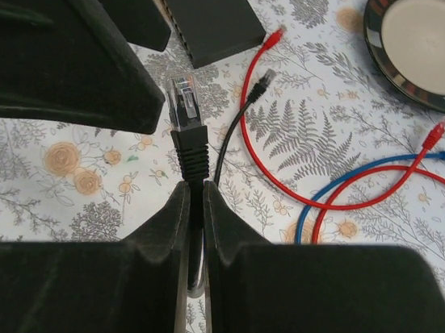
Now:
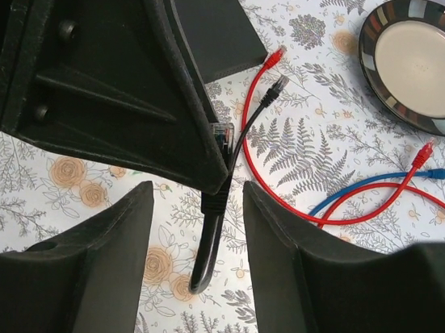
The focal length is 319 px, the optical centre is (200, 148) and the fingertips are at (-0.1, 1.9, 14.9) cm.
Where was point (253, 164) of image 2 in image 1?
[252, 149]
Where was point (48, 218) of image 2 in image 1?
[43, 207]
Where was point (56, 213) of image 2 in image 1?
[51, 201]
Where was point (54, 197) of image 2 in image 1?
[48, 185]
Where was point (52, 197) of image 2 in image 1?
[47, 186]
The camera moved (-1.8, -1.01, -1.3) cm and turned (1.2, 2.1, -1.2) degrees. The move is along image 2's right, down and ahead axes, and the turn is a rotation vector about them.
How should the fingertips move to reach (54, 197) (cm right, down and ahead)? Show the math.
Match in image 1: (48, 185)
Lens distortion: small
With the camera's turn undone = (48, 185) rotated by (-1.2, -2.1, 1.2) degrees = (32, 189)
Shift in x = 32 - 54 = -22 px
Pixels from centre = 32 - 200 = -168 px
Depth = (focal length × move right - pixels from centre × move ahead) / shift = (319 × (-1.8) - (-168) × (-1.3)) / (-22) = (-574.2 - 218.4) / (-22) = -792.6 / (-22) = 36.0 cm
Right of the camera ≈ -16.7 cm
Down from the camera ≈ 5.5 cm
Offset = (right, down, depth) - fingertips = (-16.7, 5.5, 36.0) - (-0.1, 1.9, 14.9) = (-16.6, 3.6, 21.1) cm
Between the fingers? no
